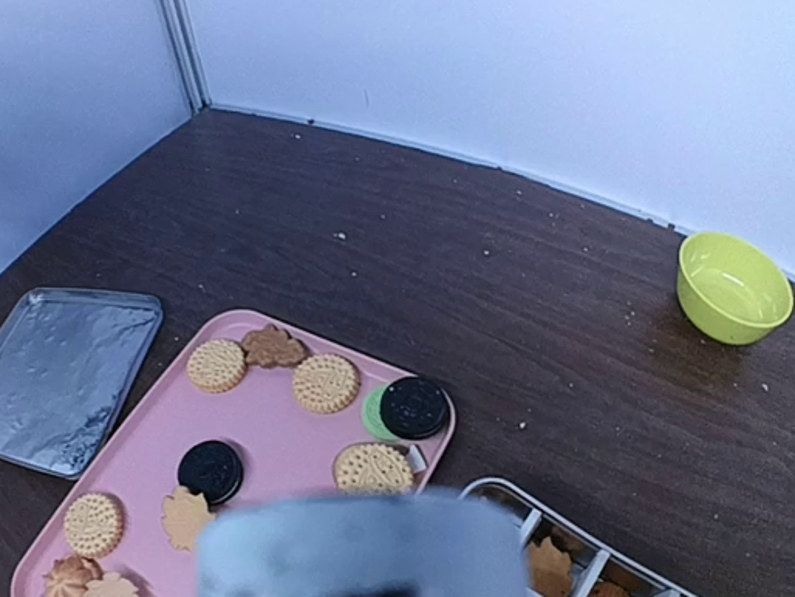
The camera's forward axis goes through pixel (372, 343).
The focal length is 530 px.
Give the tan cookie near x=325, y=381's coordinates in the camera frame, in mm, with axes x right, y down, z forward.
(-34, 28, 379)
